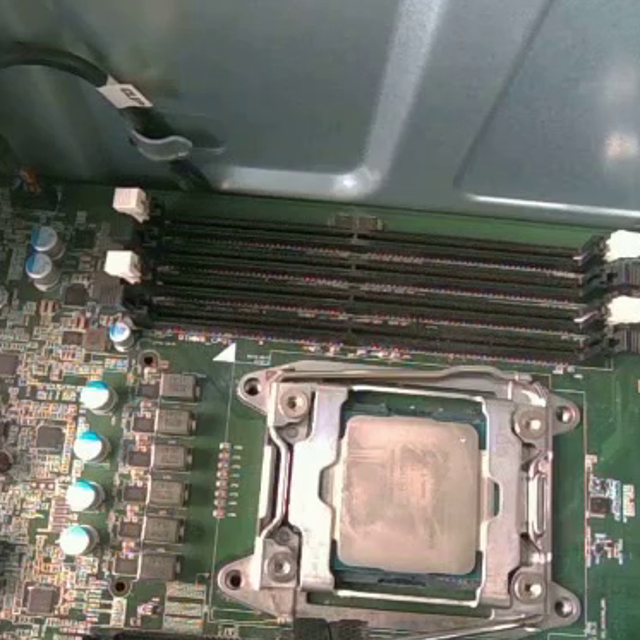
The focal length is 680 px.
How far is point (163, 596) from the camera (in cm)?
19.1
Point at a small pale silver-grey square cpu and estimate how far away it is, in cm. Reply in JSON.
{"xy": [409, 474], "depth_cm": 19.2}
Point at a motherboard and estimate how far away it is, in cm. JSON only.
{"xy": [110, 500], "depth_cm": 19.6}
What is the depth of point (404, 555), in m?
0.187
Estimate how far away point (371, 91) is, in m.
0.172
